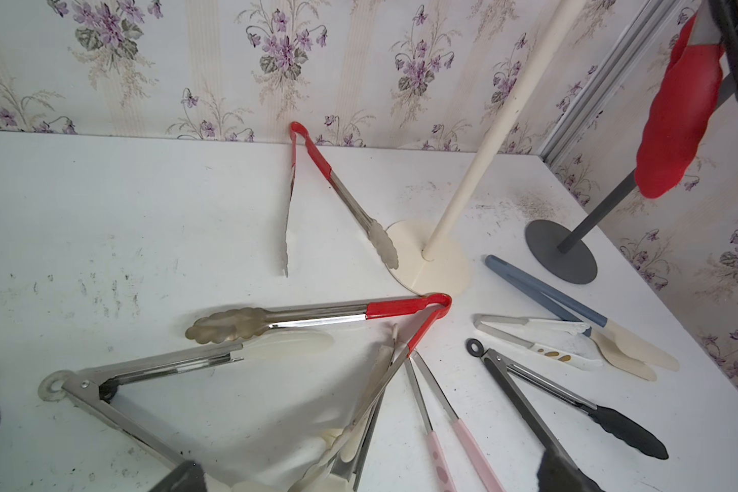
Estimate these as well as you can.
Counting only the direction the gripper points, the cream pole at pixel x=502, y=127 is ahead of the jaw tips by 31 cm.
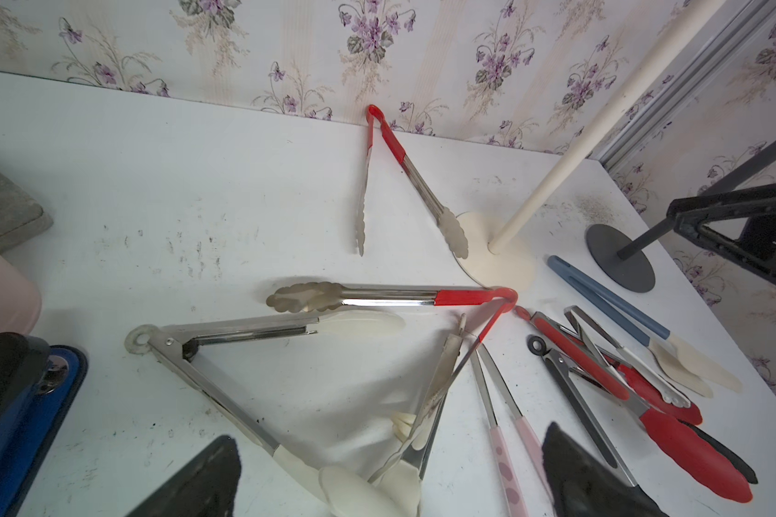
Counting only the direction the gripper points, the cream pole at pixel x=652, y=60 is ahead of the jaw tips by 24 cm.
